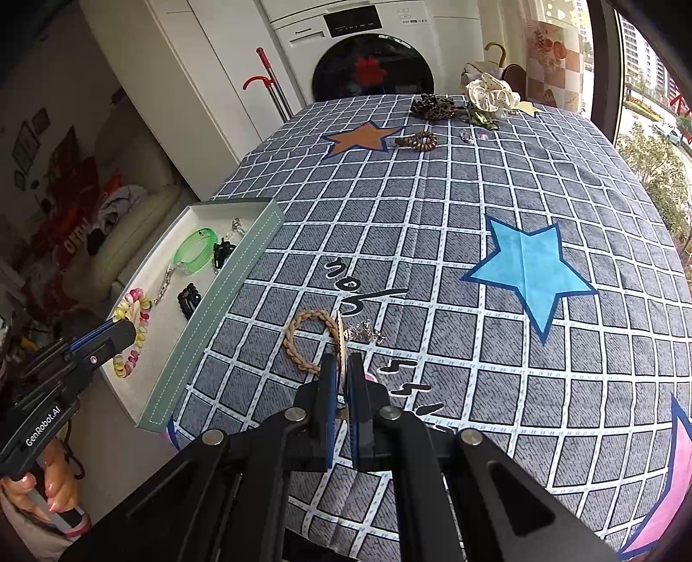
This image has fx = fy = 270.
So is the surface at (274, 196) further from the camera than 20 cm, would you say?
Yes
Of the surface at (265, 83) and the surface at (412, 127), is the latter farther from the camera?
No
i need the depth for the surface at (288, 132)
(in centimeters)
52.3
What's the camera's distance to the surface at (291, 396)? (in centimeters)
19.3
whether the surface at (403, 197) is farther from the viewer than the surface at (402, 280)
Yes
